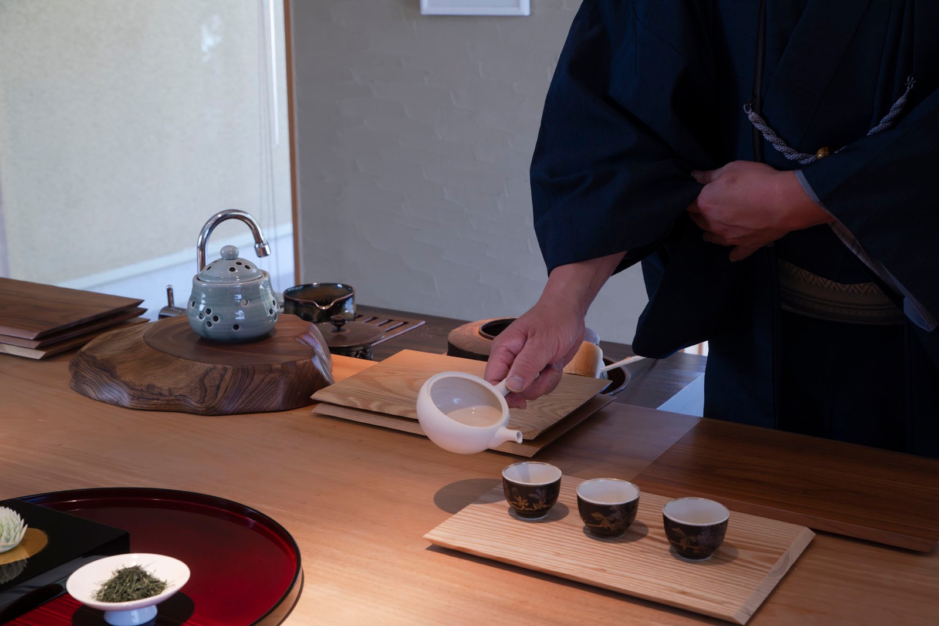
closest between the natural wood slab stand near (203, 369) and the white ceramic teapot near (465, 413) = The white ceramic teapot.
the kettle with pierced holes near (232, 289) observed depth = 1.9 metres.
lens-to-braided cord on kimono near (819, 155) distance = 1.7 metres.
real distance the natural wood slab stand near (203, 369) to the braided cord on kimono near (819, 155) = 0.8 metres.
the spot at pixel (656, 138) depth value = 1.7 metres.
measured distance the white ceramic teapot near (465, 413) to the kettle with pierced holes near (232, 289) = 0.5 metres.
